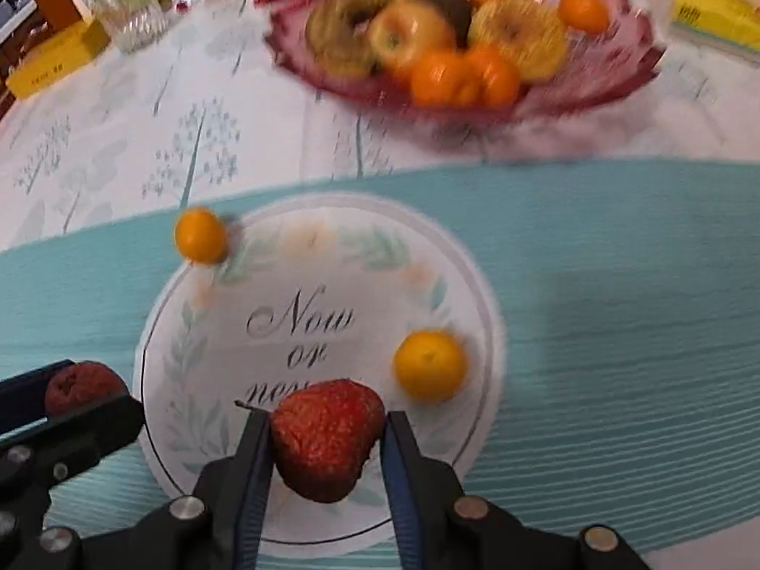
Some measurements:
In reality, the red fruit located at x=326, y=429 is 0.026m wide.
The camera is separated from the fruit bowl located at x=607, y=66 by 0.217m.
